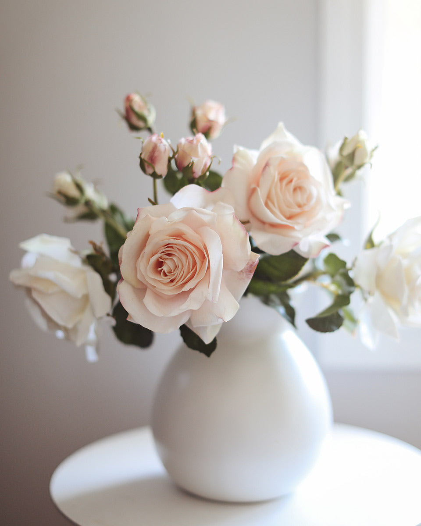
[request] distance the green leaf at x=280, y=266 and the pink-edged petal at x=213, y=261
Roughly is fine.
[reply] ~140 millimetres
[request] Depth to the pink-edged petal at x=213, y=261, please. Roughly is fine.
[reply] ~551 millimetres
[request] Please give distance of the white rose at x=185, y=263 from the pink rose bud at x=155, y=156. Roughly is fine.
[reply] ~112 millimetres
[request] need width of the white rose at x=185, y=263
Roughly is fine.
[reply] ~113 millimetres
